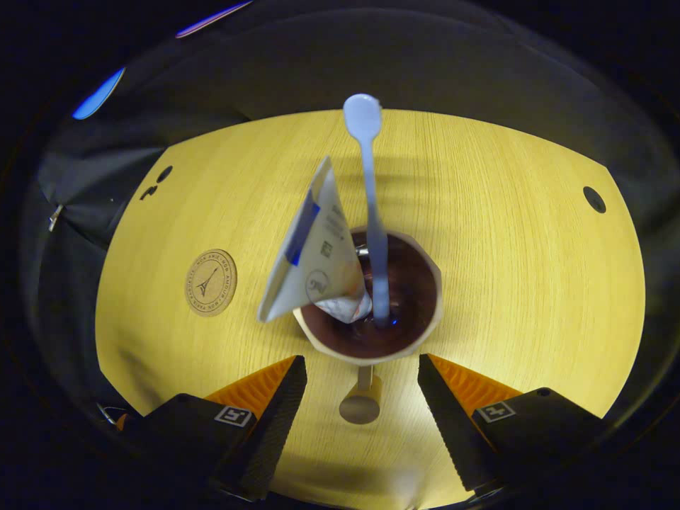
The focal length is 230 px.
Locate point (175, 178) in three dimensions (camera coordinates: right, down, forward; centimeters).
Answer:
(-35.7, -18.6, 36.6)

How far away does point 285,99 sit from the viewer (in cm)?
28.9

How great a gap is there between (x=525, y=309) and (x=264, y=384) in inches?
9.38

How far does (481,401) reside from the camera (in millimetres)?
66

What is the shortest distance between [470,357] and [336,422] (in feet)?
0.491

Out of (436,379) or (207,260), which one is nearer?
(436,379)

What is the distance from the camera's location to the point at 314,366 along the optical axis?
0.633 ft

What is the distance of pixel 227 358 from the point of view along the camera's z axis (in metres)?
0.212

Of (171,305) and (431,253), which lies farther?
(171,305)

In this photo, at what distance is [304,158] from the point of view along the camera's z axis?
296mm

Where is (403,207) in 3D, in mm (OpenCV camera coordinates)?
(68, -58, 235)

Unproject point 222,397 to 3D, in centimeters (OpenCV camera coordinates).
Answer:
(-5.9, 7.7, 7.8)

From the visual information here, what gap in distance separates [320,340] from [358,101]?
0.404 feet

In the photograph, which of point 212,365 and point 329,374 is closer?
point 329,374

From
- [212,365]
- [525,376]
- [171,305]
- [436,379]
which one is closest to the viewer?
[436,379]

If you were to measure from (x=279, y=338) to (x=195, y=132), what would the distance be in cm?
53.4

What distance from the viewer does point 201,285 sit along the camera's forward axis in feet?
0.826

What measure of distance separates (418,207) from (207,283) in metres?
0.272

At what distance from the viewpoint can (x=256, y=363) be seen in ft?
0.669

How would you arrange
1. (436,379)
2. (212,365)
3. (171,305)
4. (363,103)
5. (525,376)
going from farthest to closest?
(171,305) → (212,365) → (525,376) → (436,379) → (363,103)

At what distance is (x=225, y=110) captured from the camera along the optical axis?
30.6 centimetres

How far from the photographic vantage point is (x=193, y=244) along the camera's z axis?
0.920 feet

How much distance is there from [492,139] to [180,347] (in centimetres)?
57.1
